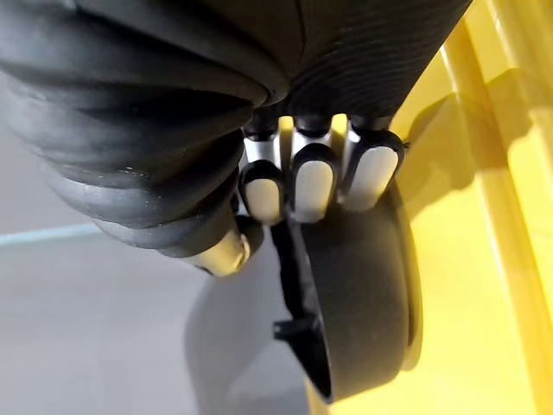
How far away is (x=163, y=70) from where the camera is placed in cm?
4.1

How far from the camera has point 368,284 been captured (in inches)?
5.29

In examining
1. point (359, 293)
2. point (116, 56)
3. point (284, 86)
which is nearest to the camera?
point (116, 56)

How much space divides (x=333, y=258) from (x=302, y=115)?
0.072 meters

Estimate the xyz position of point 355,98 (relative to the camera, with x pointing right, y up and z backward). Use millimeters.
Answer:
(26, 37, -82)

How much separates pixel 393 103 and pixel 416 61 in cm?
1.6

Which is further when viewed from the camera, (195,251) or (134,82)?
(195,251)

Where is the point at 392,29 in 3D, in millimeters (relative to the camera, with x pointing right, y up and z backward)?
(27, 42, -58)

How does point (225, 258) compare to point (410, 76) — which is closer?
point (410, 76)

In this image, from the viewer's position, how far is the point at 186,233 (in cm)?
6.8

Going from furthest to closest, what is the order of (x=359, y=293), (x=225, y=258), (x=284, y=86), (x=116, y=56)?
(x=359, y=293)
(x=225, y=258)
(x=284, y=86)
(x=116, y=56)

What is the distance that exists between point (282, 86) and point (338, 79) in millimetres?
20

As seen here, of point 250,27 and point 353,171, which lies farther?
point 353,171

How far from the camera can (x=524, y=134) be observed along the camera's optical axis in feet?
0.307

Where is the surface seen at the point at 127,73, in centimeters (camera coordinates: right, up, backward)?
(-2.1, 2.1, -3.9)

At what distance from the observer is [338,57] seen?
66 mm

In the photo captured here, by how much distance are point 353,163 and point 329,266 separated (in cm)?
5.6

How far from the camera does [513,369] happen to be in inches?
4.07

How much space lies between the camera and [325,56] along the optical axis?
0.214 feet

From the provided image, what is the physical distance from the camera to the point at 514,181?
3.97 inches

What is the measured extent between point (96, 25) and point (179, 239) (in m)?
0.045

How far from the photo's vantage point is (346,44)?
6.2 centimetres

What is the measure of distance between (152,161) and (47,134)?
0.053 feet
